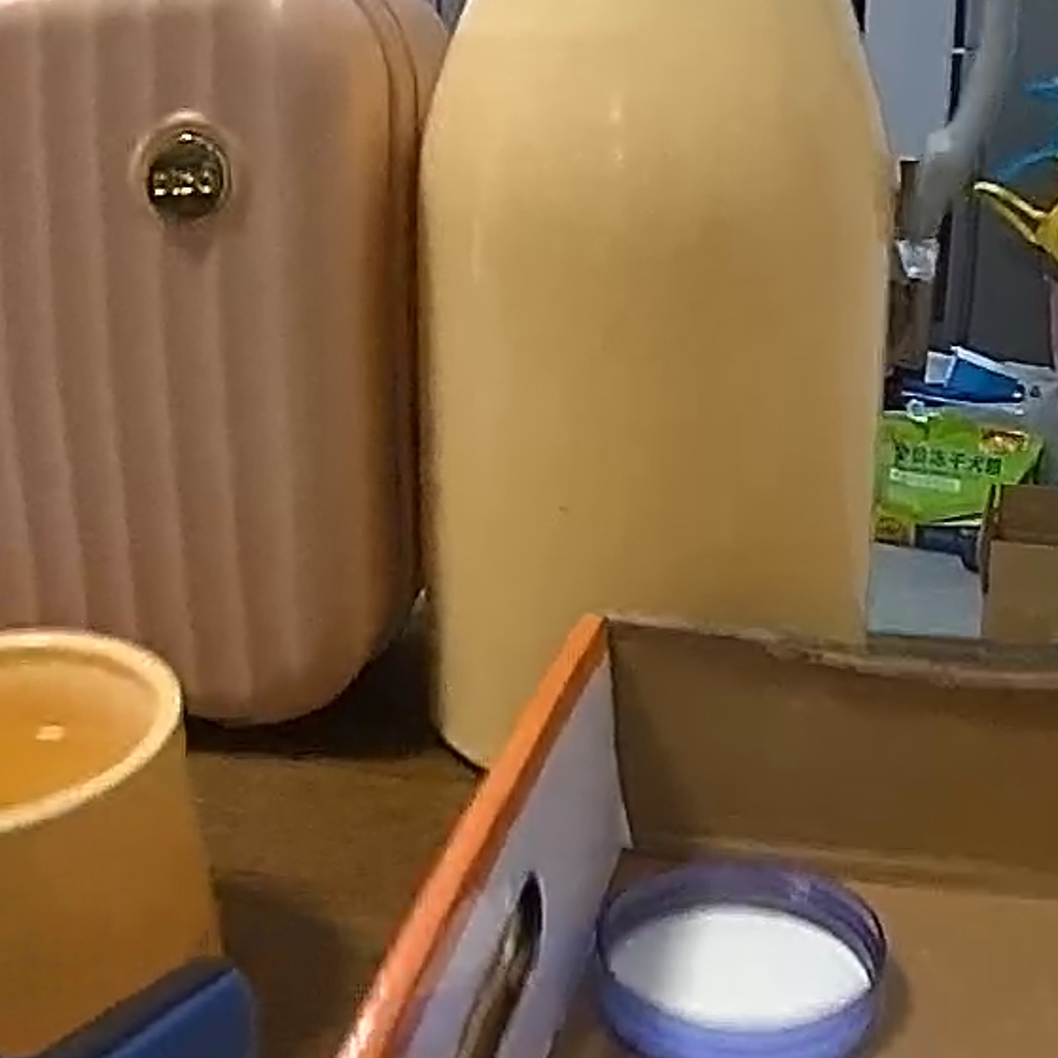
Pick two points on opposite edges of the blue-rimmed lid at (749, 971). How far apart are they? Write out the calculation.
Physical size: about 6.8 cm
Edge pixels: (600, 971), (882, 971)
Size in the image = 882 - 600 = 282 px
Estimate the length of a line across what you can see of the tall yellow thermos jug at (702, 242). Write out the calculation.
Physical size: about 13.2 cm
Edge pixels: (421, 206), (883, 266)
Size in the image = sqrt((883 - 421)^2 + (266 - 206)^2) = 466 px
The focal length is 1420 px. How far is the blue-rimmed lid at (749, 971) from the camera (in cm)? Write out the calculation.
Distance from the camera = focal length * physical size / size in the image = 1420 * 6.8 / 282 = 34.2 cm
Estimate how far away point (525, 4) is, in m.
0.35
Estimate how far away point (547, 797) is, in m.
0.31
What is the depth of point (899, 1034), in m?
0.32
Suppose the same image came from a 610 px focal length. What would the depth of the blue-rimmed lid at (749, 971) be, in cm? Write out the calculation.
Distance from the camera = focal length * physical size / size in the image = 610 * 6.8 / 282 = 14.7 cm
